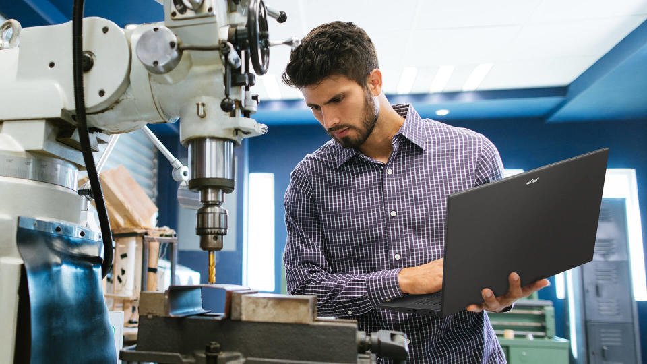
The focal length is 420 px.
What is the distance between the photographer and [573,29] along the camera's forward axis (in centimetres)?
318

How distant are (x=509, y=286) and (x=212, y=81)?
76 centimetres

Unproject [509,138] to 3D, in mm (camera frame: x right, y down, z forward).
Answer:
(2167, -505, 4926)

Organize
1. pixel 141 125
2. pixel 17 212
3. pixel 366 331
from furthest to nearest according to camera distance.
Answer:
pixel 366 331
pixel 141 125
pixel 17 212

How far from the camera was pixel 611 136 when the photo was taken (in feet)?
15.6

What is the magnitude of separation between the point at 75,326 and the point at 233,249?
4218mm

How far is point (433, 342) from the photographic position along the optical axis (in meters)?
1.12

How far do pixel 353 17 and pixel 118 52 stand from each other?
103 inches

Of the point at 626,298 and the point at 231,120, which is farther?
the point at 626,298

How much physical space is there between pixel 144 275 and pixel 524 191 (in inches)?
85.3

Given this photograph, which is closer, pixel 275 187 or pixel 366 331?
pixel 366 331

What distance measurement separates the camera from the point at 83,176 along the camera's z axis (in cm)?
217

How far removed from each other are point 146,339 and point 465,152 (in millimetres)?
992

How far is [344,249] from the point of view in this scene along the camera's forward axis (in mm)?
1265

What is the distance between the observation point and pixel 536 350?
3.57 meters

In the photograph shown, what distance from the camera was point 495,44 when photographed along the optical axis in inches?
132

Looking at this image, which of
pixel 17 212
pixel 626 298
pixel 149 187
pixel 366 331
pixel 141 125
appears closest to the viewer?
pixel 17 212

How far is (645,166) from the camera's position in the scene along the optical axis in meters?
4.63

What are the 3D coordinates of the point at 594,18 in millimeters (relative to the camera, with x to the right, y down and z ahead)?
(1947, -1176, 3049)

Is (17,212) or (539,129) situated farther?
(539,129)

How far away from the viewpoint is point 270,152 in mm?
5199

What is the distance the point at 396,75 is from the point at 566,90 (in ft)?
5.79

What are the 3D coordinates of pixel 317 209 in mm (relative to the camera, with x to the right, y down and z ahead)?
(-20, 87, 1317)
